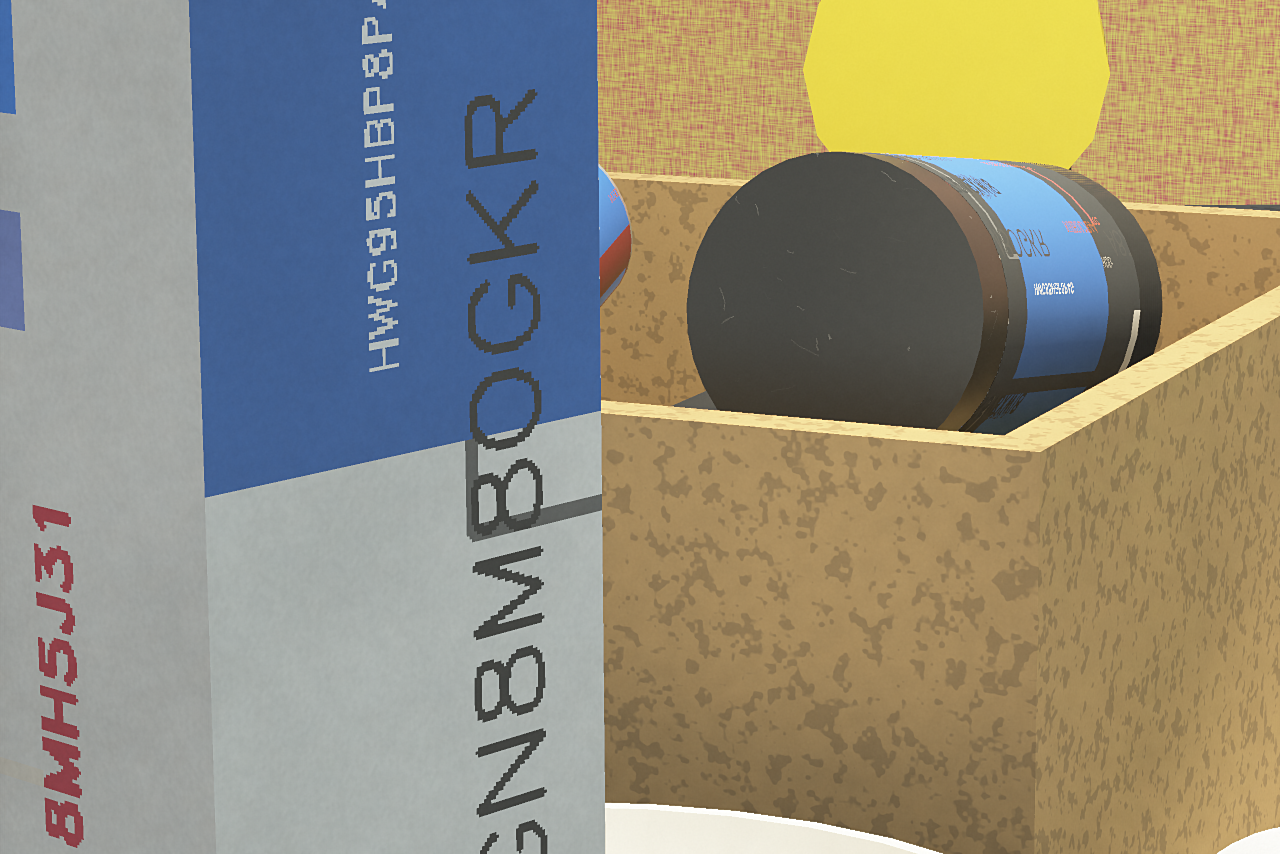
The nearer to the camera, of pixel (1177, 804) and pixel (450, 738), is pixel (450, 738).
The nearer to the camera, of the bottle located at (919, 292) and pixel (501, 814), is pixel (501, 814).
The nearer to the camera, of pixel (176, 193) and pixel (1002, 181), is pixel (176, 193).
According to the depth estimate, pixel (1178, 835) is 0.773 meters from the camera.
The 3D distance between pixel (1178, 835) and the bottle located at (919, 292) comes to 0.124 meters.
